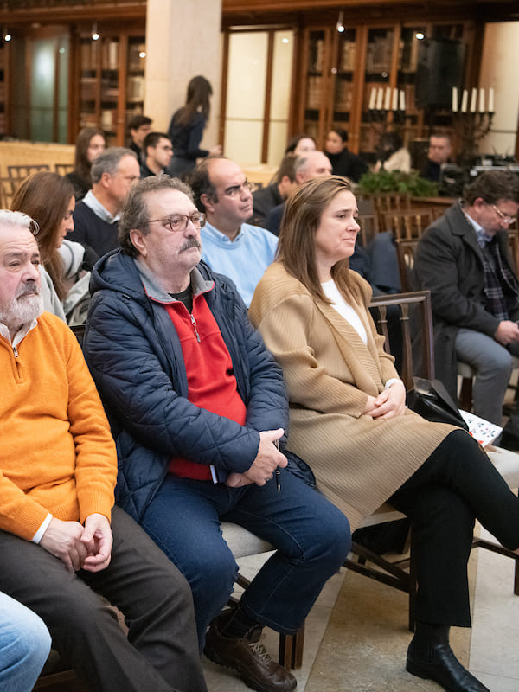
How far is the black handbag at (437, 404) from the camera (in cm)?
304.3
